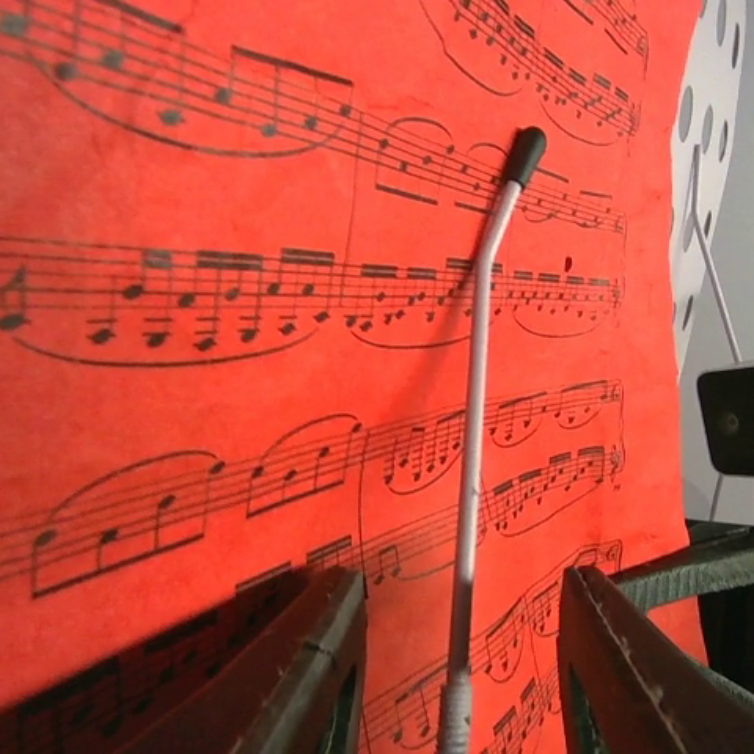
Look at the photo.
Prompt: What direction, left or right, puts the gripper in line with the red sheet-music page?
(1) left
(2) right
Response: 1

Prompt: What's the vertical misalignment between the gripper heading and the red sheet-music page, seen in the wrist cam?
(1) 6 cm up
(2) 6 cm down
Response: 1

